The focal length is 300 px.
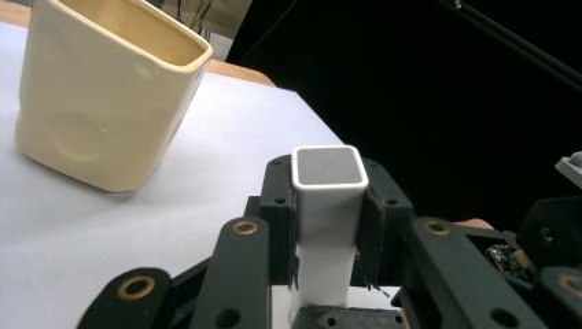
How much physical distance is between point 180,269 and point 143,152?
0.266 feet

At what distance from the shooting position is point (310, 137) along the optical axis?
1.627 feet

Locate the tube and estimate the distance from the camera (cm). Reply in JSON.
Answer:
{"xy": [328, 206], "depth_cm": 8.8}

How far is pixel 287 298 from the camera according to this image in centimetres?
23.0

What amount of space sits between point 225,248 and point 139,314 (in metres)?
0.02

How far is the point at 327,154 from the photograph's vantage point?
0.10 m

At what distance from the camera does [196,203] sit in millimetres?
250

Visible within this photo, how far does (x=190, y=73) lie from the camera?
0.17 meters

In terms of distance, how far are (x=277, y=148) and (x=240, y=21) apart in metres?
1.48

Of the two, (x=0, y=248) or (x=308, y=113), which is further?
(x=308, y=113)

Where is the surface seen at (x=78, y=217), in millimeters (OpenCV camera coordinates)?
(-134, 33, 186)

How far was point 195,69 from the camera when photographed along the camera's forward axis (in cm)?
17.4

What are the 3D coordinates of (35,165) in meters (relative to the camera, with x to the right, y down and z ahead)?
(-0.169, 0.000, 0.195)

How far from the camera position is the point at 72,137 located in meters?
0.18

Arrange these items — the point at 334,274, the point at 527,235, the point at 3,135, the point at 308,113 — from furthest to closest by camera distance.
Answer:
the point at 308,113
the point at 3,135
the point at 527,235
the point at 334,274

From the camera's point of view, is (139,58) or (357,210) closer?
(357,210)

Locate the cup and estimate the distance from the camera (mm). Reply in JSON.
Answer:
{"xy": [103, 96], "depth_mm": 162}

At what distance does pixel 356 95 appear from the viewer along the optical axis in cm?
132.6

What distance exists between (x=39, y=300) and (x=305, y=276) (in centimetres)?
13.8
